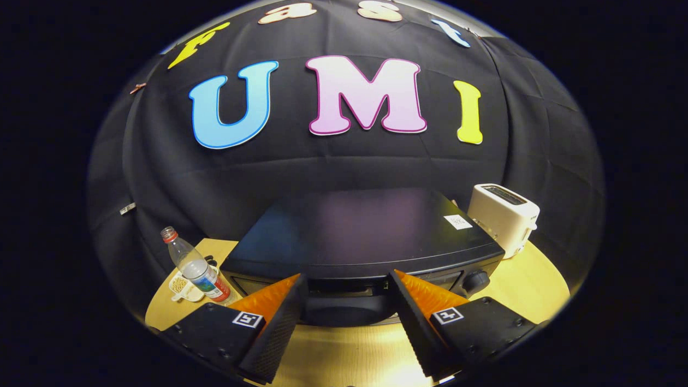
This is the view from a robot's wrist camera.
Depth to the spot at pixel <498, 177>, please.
around 588 mm
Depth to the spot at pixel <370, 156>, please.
around 508 mm
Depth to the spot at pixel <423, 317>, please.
around 64 mm
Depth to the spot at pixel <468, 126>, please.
around 493 mm
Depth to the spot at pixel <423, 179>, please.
around 552 mm
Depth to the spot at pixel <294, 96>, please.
around 428 mm
